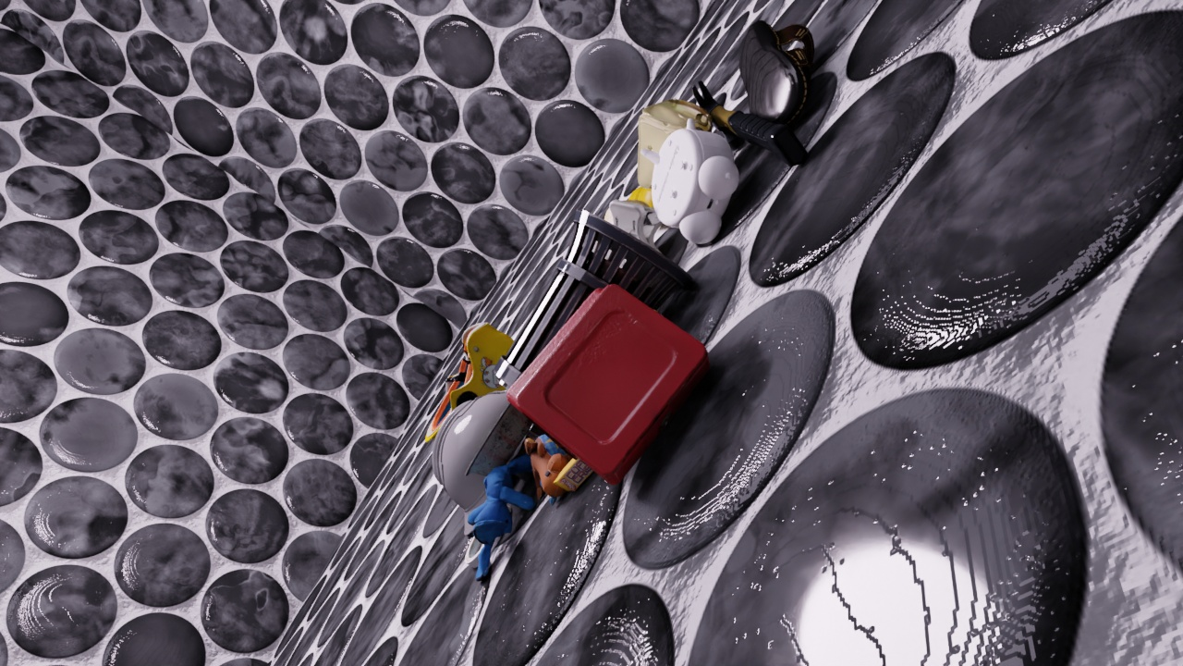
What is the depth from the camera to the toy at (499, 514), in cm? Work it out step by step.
Opposite edges: (527, 455), (477, 580)
Actual size parallel to the image plane ≈ 16.9 cm
Size in the image = √((527 − 477)² + (580 − 455)²) = 135 px
Focal length ≈ 850 px
Distance from the camera = focal length × actual size / size in the image = 850 × 16.9 / 135 = 106.4 cm
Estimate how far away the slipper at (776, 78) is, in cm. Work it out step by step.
Opposite edges: (785, 27), (784, 124)
Actual size parallel to the image plane ≈ 12.9 cm
Size in the image = √((785 − 784)² + (124 − 27)²) = 97 px
Distance from the camera = focal length × actual size / size in the image = 850 × 12.9 / 97 = 113.0 cm
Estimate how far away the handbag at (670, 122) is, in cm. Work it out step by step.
Opposite edges: (637, 182), (709, 116)
Actual size parallel to the image plane ≈ 13.9 cm
Size in the image = √((709 − 637)² + (182 − 116)²) = 98 px
Distance from the camera = focal length × actual size / size in the image = 850 × 13.9 / 98 = 120.6 cm
